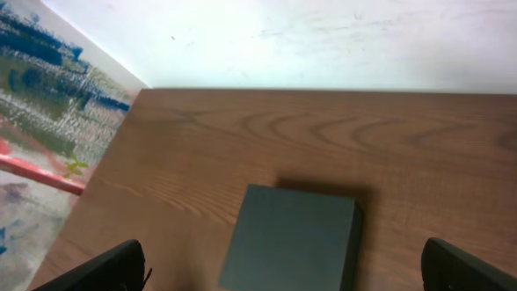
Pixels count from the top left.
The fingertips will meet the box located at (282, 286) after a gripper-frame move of 0.003 m to the right, 0.283 m down and 0.237 m forward.
